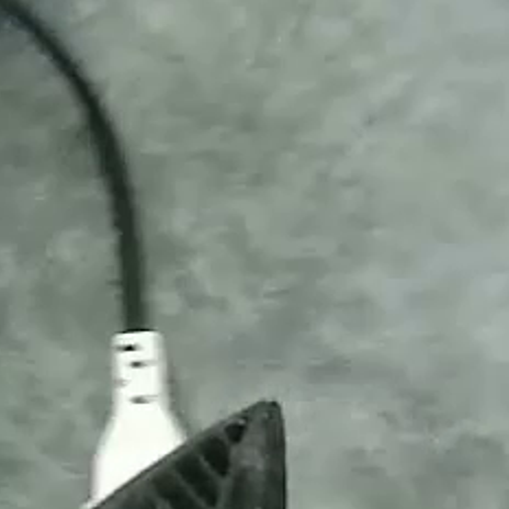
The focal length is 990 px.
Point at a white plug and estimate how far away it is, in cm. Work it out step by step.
Location: (143, 431)
Edge pixels: (110, 415), (181, 427)
Span in the image = √((181 - 110)² + (427 - 415)²) = 72 px
True span ≈ 1.5 cm
Depth = focal length · true span / span in the image = 990 · 1.5 / 72 = 20.6 cm
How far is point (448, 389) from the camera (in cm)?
22.8
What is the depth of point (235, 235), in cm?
22.1
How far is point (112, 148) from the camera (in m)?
0.216
